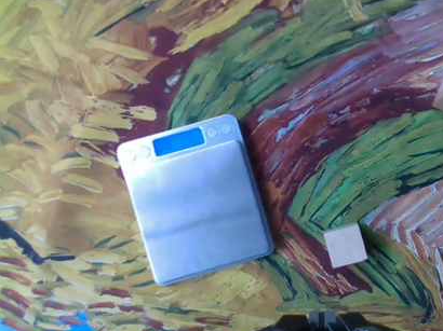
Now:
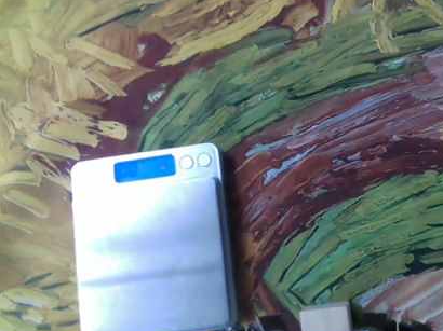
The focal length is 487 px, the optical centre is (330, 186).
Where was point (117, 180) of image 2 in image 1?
[157, 154]
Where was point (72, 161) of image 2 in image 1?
[114, 143]
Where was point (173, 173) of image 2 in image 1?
[202, 142]
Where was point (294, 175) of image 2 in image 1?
[299, 131]
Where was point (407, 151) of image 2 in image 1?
[386, 100]
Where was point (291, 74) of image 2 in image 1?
[283, 48]
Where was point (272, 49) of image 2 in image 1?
[264, 28]
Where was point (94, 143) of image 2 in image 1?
[129, 126]
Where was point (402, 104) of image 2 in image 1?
[377, 62]
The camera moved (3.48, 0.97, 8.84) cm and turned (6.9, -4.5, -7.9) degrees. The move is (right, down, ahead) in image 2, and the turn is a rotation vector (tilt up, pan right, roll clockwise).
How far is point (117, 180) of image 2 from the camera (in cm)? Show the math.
In image 1: (157, 154)
Lens distortion: small
With the camera's turn undone = (157, 154) rotated by (-6.9, 4.5, 7.9) degrees = (201, 192)
Shift in x = 201 - 117 = 84 px
Pixels from centre = 201 - 330 = -129 px
Depth = (focal length × move right - pixels from centre × move ahead) / shift = (487 × 3.48 - (-129) × 8.84) / 84 = (1694.76 - (-1140.36)) / 84 = 2835.12 / 84 = 33.8 cm
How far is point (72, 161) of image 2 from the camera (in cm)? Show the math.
In image 1: (114, 143)
Lens distortion: small
With the camera's turn undone = (114, 143) rotated by (-6.9, 4.5, 7.9) degrees = (163, 176)
Shift in x = 163 - 72 = 91 px
Pixels from centre = 163 - 330 = -167 px
Depth = (focal length × move right - pixels from centre × move ahead) / shift = (487 × 3.48 - (-167) × 8.84) / 91 = (1694.76 - (-1476.28)) / 91 = 3171.04 / 91 = 34.8 cm
